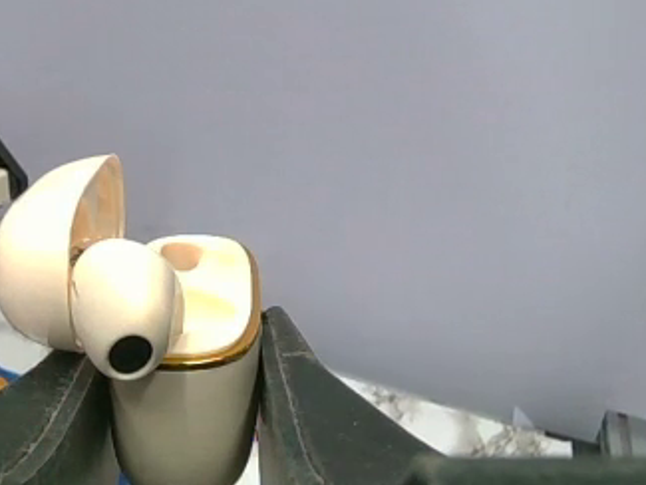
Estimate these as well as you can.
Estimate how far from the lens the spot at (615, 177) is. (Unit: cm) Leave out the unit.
69.1
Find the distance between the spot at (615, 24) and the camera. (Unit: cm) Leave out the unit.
64.8
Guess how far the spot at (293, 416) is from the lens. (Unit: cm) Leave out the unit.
9.3
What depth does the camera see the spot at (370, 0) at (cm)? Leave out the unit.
68.5
